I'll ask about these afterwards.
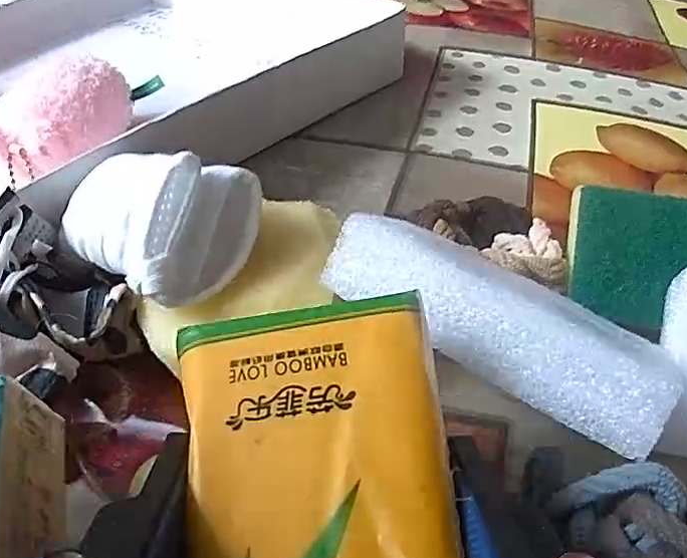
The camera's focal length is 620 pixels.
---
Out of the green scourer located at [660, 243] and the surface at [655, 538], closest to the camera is the surface at [655, 538].
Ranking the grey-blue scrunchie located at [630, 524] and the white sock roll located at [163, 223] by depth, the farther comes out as the white sock roll.
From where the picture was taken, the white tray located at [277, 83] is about 25.3 centimetres away.
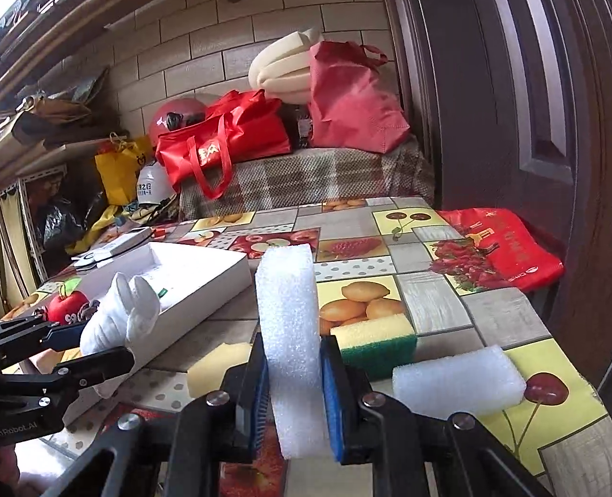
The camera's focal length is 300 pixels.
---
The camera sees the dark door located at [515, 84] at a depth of 50.2 centimetres.
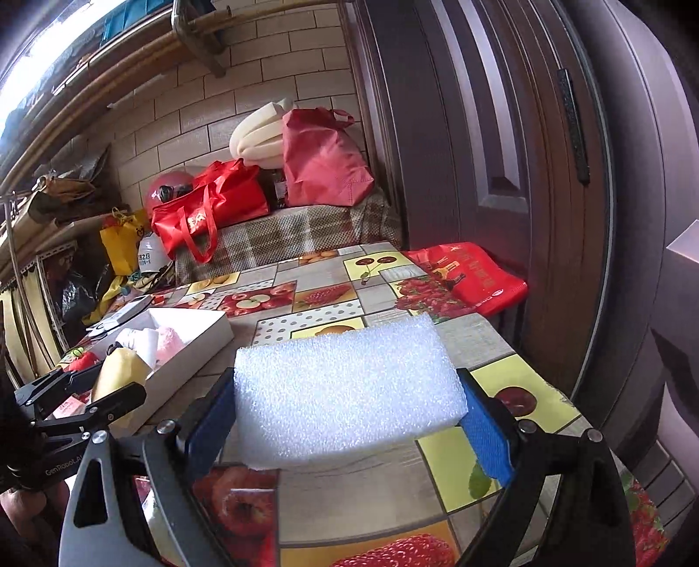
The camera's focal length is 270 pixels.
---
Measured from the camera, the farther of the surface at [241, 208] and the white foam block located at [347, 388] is the surface at [241, 208].
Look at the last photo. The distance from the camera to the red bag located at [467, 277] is 63.4 centimetres.
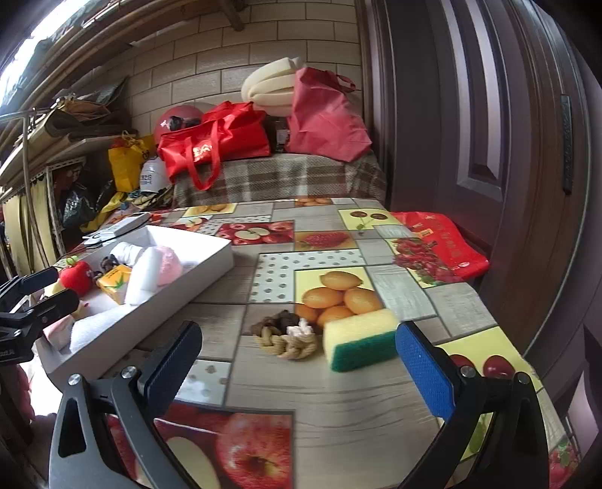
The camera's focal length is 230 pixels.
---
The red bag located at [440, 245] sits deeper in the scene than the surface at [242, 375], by 40.1 centimetres.
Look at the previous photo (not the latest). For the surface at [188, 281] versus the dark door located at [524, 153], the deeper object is the surface at [188, 281].
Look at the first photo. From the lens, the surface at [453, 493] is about 9.7 centimetres away.
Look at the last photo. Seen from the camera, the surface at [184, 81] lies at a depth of 81.9 centimetres.
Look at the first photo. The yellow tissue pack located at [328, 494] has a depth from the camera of 9.5 centimetres.
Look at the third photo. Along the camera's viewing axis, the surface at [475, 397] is 8.6 centimetres out.
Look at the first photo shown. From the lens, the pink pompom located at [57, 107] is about 23.7 centimetres away.
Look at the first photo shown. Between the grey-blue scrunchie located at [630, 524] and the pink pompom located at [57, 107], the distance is 25.3 centimetres.
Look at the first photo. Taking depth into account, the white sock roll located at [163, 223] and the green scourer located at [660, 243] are 14.1 centimetres apart.
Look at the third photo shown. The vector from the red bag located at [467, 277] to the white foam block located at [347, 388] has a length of 62.2 centimetres.
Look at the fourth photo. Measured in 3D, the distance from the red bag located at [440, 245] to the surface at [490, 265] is 16.7 centimetres.
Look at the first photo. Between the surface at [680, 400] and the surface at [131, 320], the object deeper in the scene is the surface at [131, 320].
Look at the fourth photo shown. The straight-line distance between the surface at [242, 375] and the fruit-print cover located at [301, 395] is 5.4 centimetres.
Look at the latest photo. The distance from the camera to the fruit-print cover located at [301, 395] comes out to 15.7 centimetres.
